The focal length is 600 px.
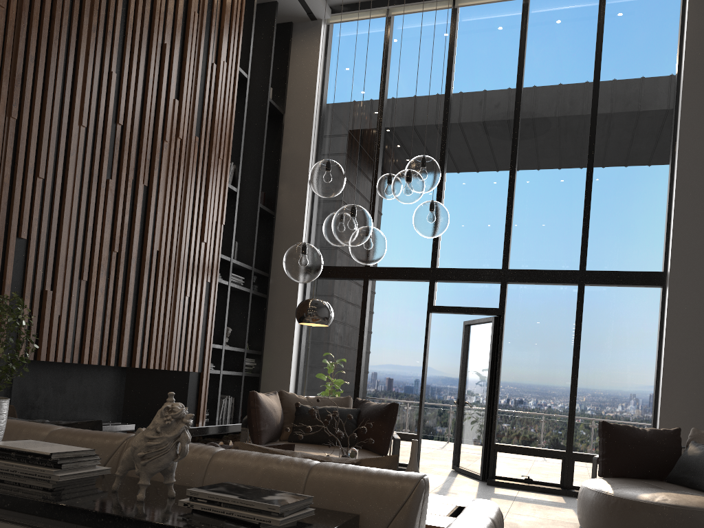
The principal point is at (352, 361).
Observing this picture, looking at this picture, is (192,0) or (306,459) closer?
(306,459)

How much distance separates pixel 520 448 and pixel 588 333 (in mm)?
1522

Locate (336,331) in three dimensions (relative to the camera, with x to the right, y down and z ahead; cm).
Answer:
(-20, -40, 787)

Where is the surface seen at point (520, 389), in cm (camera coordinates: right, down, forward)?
(198, 32, 705)

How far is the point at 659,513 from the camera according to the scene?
14.0 feet

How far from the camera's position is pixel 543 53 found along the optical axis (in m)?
7.18

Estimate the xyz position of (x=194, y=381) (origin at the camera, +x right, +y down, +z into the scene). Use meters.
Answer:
(-1.64, 0.20, 6.27)

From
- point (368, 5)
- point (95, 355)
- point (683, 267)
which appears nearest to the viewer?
point (95, 355)

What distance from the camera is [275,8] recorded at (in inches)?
299

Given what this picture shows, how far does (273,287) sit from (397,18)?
385 cm

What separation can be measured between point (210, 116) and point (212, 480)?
530cm

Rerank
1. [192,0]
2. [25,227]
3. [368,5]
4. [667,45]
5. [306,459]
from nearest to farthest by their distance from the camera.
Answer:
1. [306,459]
2. [25,227]
3. [192,0]
4. [667,45]
5. [368,5]

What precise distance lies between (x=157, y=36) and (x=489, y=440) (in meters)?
5.38

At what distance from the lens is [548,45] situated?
7166mm

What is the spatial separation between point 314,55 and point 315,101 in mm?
626

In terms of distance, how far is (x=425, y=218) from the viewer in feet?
12.4

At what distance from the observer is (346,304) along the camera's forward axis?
784 cm

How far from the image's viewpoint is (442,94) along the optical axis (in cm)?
757

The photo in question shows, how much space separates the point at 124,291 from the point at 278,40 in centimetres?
480

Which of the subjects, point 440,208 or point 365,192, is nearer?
point 440,208

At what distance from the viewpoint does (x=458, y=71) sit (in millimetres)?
7520

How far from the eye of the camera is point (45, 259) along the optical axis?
4.39 m

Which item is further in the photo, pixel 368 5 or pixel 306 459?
pixel 368 5
